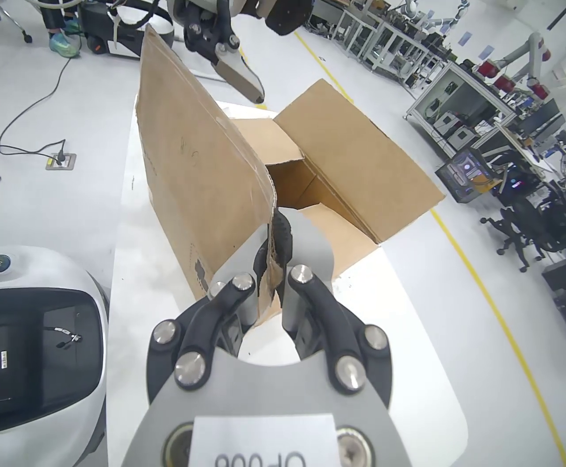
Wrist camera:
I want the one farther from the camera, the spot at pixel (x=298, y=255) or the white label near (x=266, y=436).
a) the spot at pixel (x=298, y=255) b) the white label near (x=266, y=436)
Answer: a
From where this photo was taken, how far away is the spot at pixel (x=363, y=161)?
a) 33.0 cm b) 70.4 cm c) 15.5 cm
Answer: a
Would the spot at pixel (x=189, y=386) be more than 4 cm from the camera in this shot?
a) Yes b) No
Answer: a
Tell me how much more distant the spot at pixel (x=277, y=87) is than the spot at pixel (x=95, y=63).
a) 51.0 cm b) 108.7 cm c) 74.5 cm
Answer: c
